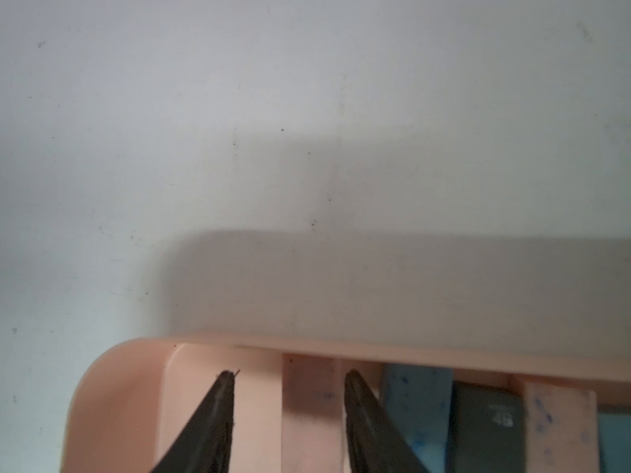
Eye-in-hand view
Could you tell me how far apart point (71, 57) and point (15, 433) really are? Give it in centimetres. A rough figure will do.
19cm
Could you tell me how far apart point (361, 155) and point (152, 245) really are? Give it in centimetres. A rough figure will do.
11cm
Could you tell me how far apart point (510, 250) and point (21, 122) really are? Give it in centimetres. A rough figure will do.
26cm
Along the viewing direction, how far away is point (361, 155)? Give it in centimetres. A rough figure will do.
13cm
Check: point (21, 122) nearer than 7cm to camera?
No
